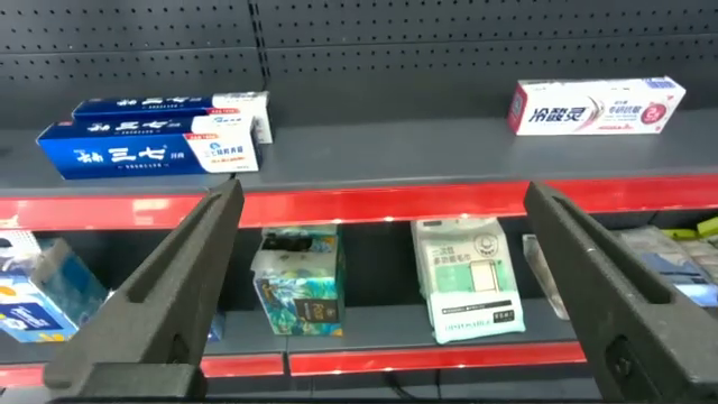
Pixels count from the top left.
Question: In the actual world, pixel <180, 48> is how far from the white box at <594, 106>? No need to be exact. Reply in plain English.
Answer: That's roughly 600 millimetres.

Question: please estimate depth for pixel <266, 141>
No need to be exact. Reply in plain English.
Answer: Looks like 462 millimetres.

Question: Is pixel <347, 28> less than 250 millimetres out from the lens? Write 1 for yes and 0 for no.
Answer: 0

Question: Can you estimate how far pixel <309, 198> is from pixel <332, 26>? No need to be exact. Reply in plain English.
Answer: Around 323 millimetres, point to point.

